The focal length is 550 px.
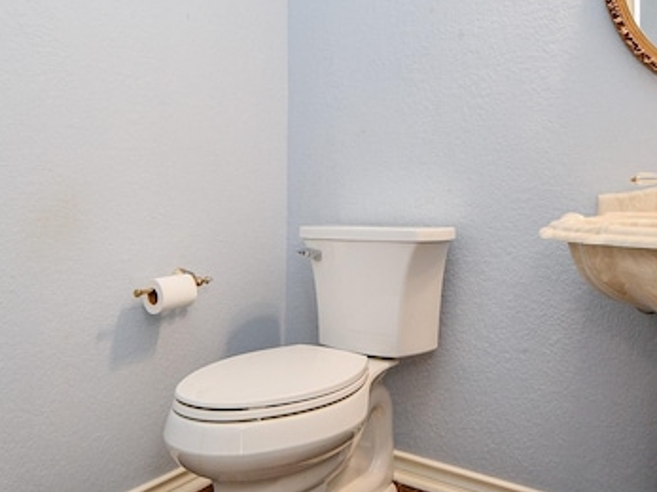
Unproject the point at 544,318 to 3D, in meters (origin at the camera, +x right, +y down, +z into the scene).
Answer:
(0.54, 0.18, 1.38)

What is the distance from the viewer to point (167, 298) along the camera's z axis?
4.47ft

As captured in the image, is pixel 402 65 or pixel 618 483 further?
pixel 402 65

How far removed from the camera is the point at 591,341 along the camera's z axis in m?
1.32

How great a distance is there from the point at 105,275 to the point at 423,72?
3.27 feet

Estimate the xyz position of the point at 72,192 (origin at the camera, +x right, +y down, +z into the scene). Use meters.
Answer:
(-0.58, -0.13, 1.27)

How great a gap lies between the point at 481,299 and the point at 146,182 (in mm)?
928

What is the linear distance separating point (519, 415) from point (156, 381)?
94cm

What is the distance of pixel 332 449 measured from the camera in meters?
1.09

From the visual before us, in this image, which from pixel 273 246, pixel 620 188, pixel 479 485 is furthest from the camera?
pixel 273 246

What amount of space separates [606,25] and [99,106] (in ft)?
4.01

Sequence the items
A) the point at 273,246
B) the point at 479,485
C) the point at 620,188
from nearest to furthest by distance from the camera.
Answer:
the point at 620,188 < the point at 479,485 < the point at 273,246

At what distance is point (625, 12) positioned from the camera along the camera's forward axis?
1223 millimetres

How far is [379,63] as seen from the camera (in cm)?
161

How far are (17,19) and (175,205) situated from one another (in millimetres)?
563

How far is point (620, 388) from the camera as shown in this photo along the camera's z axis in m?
1.30

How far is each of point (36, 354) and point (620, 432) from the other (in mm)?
1321

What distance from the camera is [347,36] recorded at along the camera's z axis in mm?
1679

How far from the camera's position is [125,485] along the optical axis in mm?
1444

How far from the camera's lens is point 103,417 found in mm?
1376

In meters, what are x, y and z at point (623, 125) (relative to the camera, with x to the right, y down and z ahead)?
(0.69, -0.28, 1.25)

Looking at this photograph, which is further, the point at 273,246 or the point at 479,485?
the point at 273,246

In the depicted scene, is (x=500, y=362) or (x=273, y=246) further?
(x=273, y=246)
